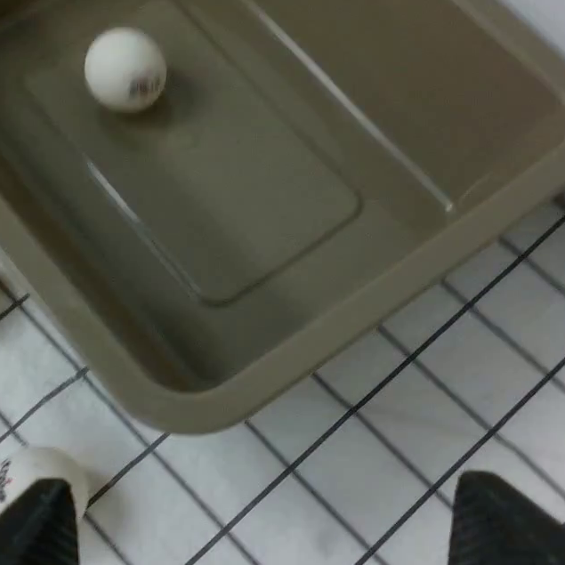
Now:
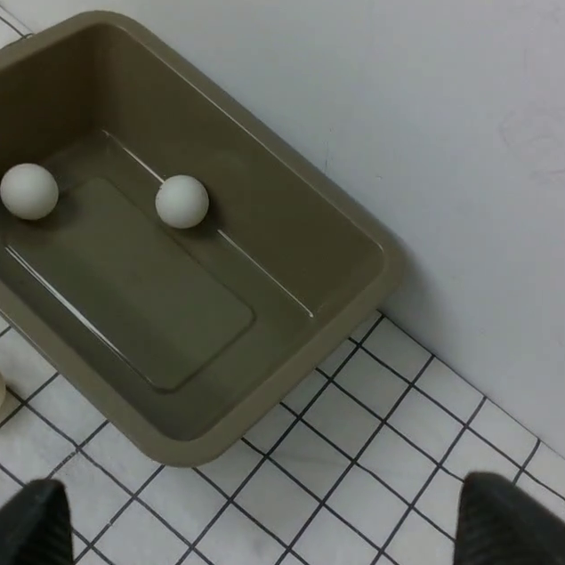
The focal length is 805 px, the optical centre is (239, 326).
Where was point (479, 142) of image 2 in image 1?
out of view
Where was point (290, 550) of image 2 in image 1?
[373, 553]
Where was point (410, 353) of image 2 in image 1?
out of view
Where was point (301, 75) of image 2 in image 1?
out of view
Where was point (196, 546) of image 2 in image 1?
[231, 530]
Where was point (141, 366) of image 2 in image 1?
[186, 263]
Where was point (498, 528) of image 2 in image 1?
on the gripper
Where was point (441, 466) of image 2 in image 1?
out of view
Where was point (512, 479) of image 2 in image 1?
out of view
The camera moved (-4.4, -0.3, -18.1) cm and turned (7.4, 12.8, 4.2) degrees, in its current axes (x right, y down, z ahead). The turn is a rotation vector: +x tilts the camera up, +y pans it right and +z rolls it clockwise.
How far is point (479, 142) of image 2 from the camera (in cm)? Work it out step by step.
Match in image 1: out of view, so can't triangulate
Depth by eye ≈ 46.7 cm
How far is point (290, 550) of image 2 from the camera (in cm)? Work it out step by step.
Match in image 1: (373, 553)
Lens distortion: small
Without the rotation = (373, 553) rotated by (-7.4, -12.8, -4.2) degrees = (214, 662)
Shift in y = 662 - 550 = 112 px
Pixels from centre = 662 - 326 = 336 px
Depth = (focal length * move down - pixels from centre * move ahead) / shift = (805 * (-0.3) - 336 * (-18.1)) / 112 = (-241.5 - (-6081.6)) / 112 = 5840.1 / 112 = 52.1 cm
